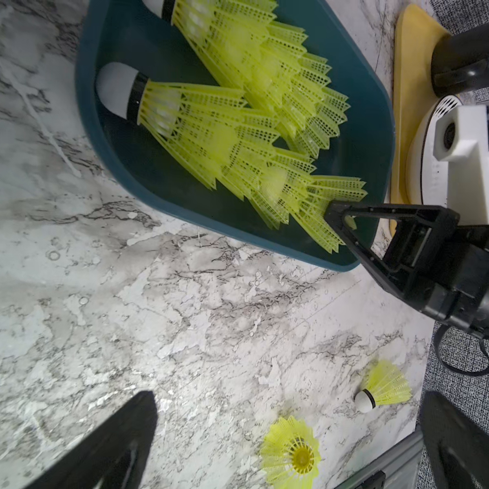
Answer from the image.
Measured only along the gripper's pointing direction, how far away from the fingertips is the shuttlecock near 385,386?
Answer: 0.211 m
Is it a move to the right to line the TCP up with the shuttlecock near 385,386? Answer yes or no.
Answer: yes
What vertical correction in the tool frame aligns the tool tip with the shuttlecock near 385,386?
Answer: 0.260 m down
